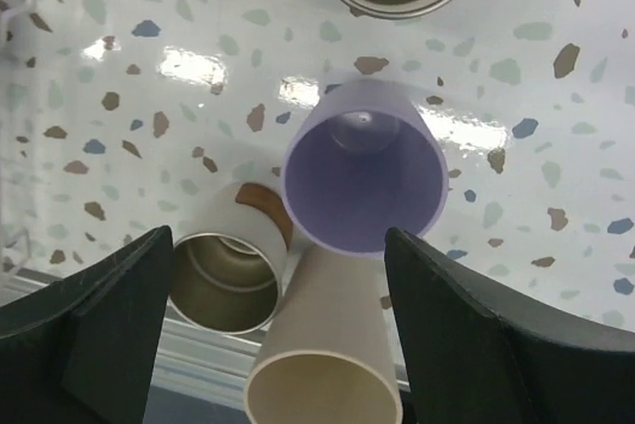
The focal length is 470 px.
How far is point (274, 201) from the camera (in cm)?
33.7
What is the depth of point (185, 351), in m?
0.433
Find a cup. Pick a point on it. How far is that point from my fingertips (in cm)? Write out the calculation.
Where the fingertips would meet: pixel (277, 239), depth ≈ 14.9 cm
Cup: pixel (322, 396), depth ≈ 30.5 cm
Forward = object depth − fingertip depth = 30.5 − 14.9 = 15.6 cm
Right of the fingertips ≈ 2.8 cm
Down from the fingertips ≈ 12.1 cm
Distance = √(forward² + right² + down²) = √(15.6² + 2.8² + 12.1²) = 19.9 cm
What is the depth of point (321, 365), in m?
0.318
